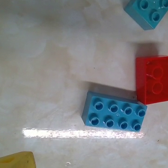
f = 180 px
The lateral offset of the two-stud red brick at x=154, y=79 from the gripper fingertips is 5.0cm right.
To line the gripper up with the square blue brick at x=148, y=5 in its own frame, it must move 7.4cm up.
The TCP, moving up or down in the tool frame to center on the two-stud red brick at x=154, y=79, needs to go 0.5cm up.
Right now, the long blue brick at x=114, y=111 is 9.1cm from the gripper tips.
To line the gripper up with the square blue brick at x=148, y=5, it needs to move 3.9cm right.
